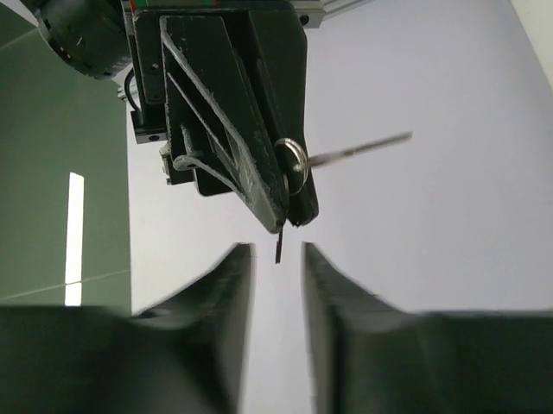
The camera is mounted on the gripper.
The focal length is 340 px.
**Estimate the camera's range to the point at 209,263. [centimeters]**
It's 77.0 cm away.

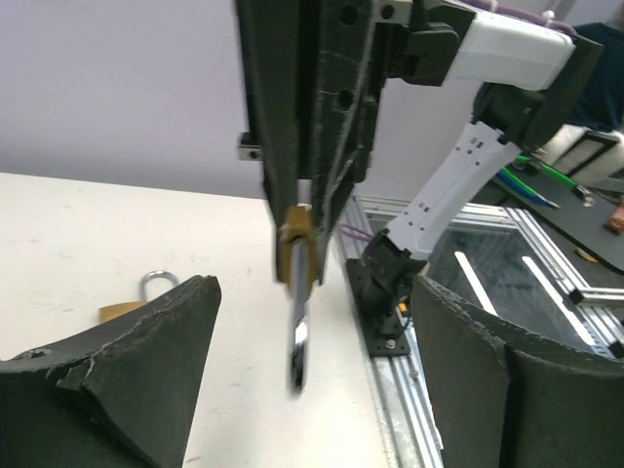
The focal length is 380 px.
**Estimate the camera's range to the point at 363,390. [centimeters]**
It's 53.1 cm away.

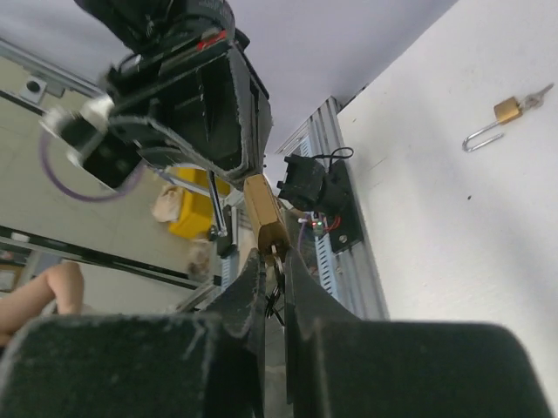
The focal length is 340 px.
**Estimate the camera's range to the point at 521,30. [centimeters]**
It's 48.1 cm away.

